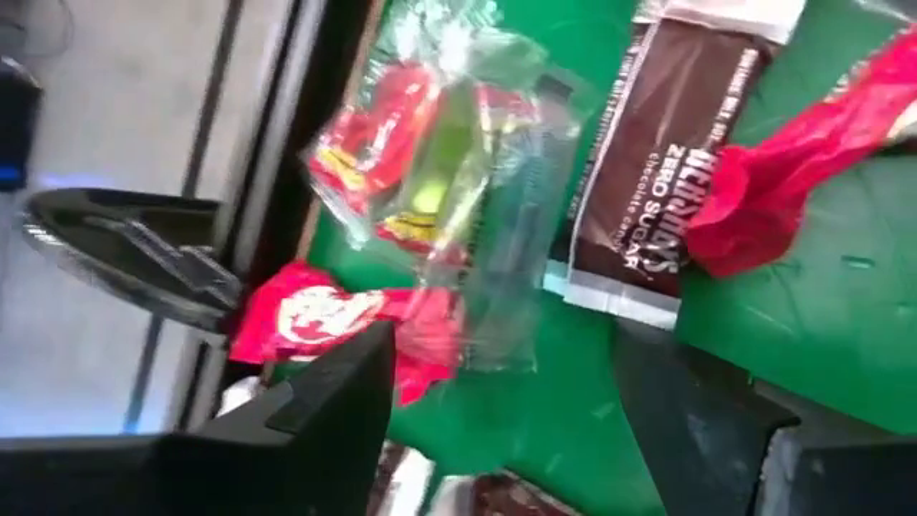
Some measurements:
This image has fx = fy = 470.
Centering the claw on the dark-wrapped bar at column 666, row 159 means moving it 1.3 in right and 1.6 in up.
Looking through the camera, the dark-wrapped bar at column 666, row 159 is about 3.9 in away.
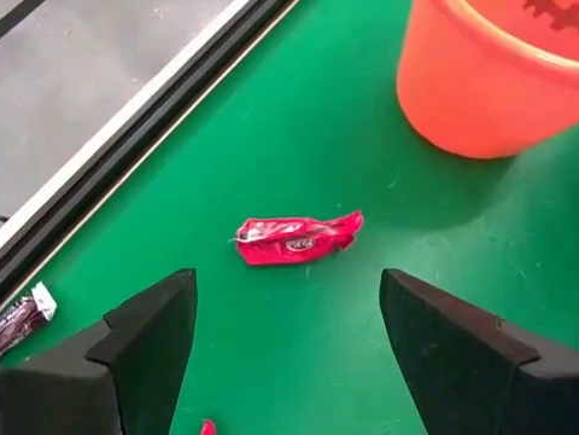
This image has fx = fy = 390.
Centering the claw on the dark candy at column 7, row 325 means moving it 7.0 in left and 3.9 in down.
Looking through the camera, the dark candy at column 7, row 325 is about 10.2 in away.
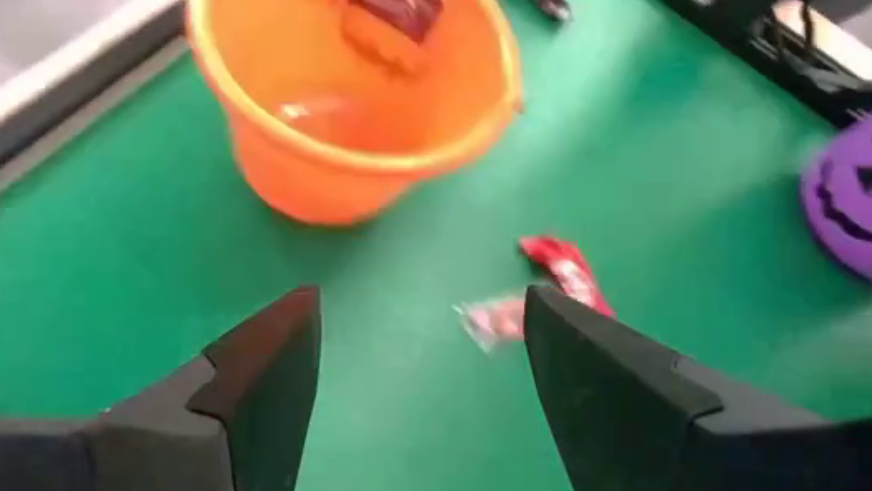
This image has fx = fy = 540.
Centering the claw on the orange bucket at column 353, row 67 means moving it 1.2 in left and 1.1 in up.
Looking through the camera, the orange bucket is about 14.6 in away.
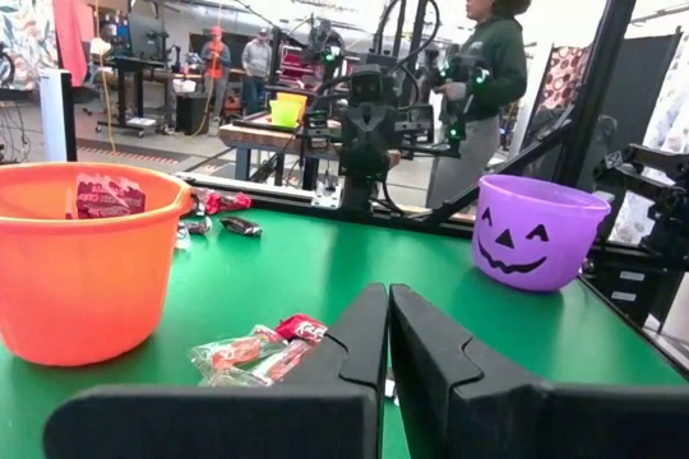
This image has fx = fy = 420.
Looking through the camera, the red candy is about 15.2 in away.
